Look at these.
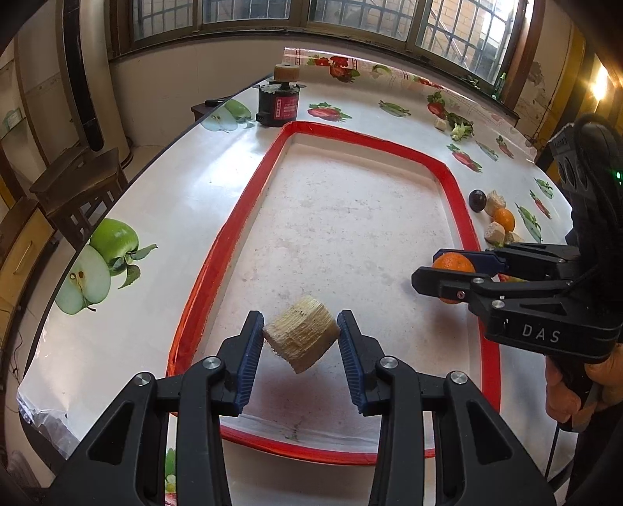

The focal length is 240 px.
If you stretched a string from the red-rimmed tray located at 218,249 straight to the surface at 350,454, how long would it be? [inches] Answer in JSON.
{"result_in": 5.6}
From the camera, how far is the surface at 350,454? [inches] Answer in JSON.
{"result_in": 3.5}
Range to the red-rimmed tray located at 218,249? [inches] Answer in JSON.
{"result_in": 5.7}
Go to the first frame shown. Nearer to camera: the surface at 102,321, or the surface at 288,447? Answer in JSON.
{"result": "surface at 288,447"}
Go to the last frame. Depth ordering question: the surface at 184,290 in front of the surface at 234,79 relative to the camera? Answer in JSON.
{"result": true}
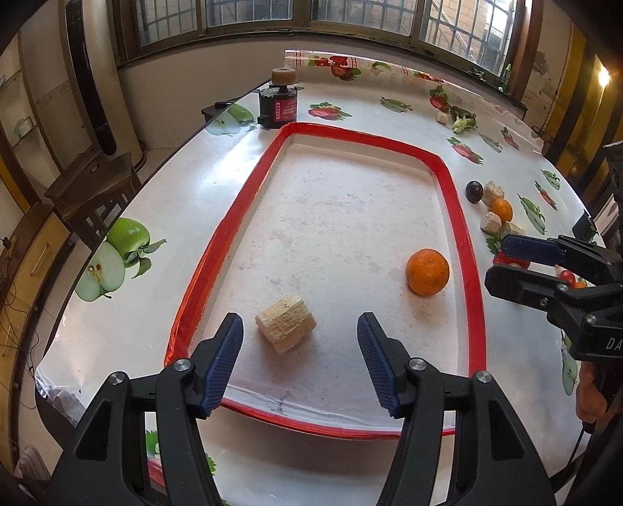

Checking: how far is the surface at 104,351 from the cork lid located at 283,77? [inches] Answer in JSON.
{"result_in": 14.7}
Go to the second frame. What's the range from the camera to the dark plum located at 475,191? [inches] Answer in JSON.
{"result_in": 9.5}
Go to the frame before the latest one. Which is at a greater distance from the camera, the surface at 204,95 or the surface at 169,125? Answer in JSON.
{"result": "surface at 169,125"}
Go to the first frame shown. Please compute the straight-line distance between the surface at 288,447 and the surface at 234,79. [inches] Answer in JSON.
{"result_in": 62.5}
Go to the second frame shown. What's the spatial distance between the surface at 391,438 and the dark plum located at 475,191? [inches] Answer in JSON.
{"result_in": 11.5}
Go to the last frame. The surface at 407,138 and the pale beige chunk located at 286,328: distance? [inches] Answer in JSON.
{"result_in": 14.3}
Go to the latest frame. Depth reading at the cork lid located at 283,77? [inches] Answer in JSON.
{"result_in": 10.4}
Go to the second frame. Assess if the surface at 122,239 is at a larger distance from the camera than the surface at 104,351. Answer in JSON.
{"result": true}
